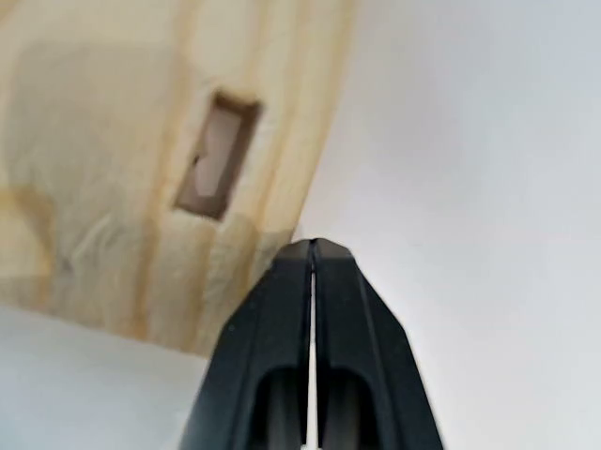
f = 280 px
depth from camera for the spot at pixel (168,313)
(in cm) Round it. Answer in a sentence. Relative to the camera, the spot at pixel (168,313) sits at a depth of 8 centimeters.
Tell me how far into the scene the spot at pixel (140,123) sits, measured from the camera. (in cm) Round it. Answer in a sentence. From the lens, the spot at pixel (140,123) is about 8 centimeters away.
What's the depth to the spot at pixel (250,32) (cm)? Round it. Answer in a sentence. The estimated depth of the spot at pixel (250,32) from the camera is 9 centimeters.
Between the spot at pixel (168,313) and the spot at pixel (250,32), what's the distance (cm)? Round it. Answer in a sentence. From the spot at pixel (168,313) to the spot at pixel (250,32) it is 9 centimeters.
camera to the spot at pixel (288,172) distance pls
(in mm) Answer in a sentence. Looking through the camera, the spot at pixel (288,172) is about 92 millimeters away.
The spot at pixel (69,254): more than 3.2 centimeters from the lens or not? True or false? True.
